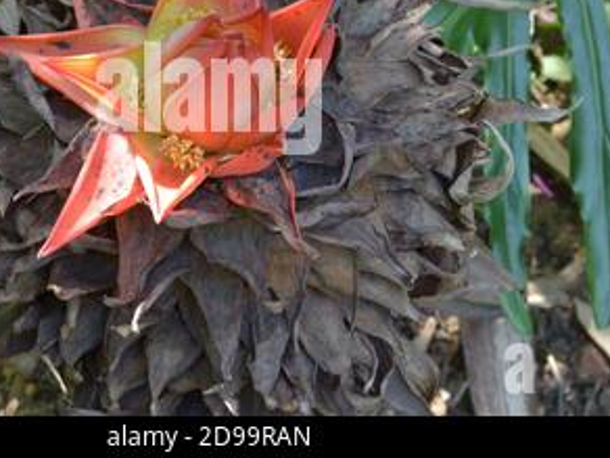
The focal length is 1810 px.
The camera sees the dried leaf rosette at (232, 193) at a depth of 77.8 centimeters.
